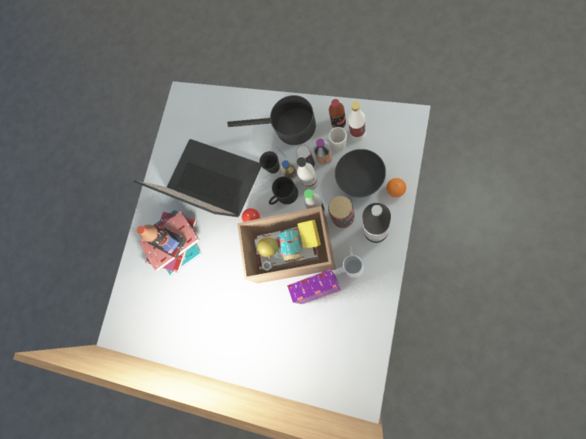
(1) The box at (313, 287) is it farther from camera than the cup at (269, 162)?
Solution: No.
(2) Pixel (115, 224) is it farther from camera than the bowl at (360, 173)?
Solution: Yes.
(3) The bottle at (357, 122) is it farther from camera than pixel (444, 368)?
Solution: No.
